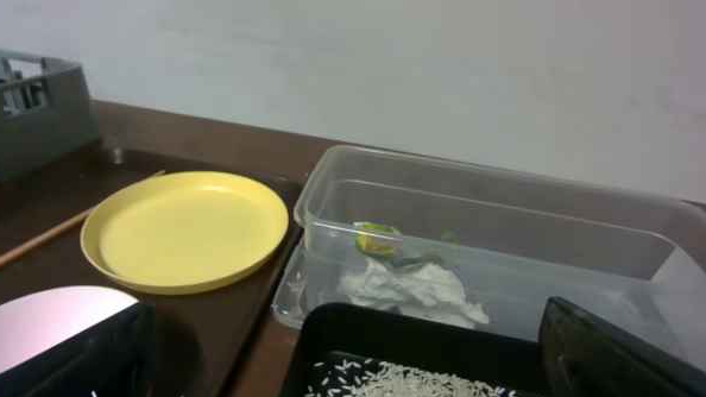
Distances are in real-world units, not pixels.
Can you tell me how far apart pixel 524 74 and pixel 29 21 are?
2.580 feet

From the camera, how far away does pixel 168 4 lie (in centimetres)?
56.2

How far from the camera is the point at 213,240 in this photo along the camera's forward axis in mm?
369

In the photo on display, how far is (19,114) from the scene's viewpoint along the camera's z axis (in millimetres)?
423

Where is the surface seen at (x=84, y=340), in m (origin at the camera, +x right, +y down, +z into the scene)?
(-0.053, 0.028, 0.074)

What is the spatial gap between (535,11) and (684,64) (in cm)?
19.4

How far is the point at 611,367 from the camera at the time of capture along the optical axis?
0.225 ft

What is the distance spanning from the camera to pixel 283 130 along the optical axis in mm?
629

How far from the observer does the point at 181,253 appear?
347 millimetres

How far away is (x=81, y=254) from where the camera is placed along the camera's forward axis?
33.5cm

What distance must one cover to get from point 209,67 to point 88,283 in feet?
1.319

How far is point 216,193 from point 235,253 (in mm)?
110

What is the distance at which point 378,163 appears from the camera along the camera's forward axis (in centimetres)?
35.2

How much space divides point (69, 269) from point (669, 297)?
0.478 m

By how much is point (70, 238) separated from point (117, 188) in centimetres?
9.4

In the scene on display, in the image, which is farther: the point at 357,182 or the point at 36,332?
the point at 357,182

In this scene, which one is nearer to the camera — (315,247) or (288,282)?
(315,247)

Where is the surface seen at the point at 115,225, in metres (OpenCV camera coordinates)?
(-0.230, 0.026, 0.366)

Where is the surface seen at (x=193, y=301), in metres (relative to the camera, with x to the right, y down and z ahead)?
(-0.129, 0.083, 0.307)

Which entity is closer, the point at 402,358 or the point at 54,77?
the point at 402,358

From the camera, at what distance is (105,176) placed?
451mm

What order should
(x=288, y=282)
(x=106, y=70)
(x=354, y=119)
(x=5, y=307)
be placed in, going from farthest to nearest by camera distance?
(x=106, y=70) → (x=354, y=119) → (x=288, y=282) → (x=5, y=307)

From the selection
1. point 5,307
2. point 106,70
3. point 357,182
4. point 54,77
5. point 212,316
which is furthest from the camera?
point 106,70
